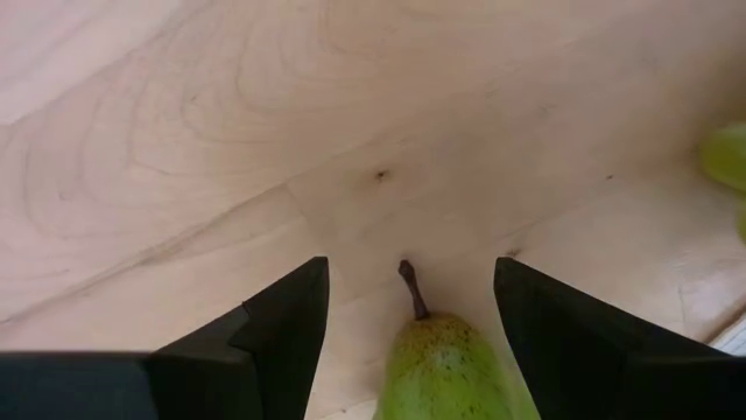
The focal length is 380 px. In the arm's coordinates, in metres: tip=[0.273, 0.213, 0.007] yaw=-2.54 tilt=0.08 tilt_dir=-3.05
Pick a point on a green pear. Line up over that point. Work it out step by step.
Green pear: pixel (442, 368)
Going straight down, the gripper lands at: (406, 264)
Gap right in the picture ≈ 0.007 m
Gap up in the picture ≈ -0.021 m
Picture right, in the arm's axes = (cos(yaw), sin(yaw)) = (cos(-2.54), sin(-2.54)) = (-0.824, -0.566)
Picture up, in the arm's axes = (-sin(yaw), cos(yaw)) = (0.566, -0.824)
Move = gap right · picture right + gap up · picture up = 0.007 · (-0.824, -0.566) + (-0.021) · (0.566, -0.824) = (-0.018, 0.013) m
New position = tip + move = (0.273, 0.213) + (-0.018, 0.013) = (0.255, 0.226) m
Distance to move = √((-0.018)² + 0.013²) = 0.022 m
Lined up to begin with (within 0.02 m)? 0.022 ≥ 0.02, so no
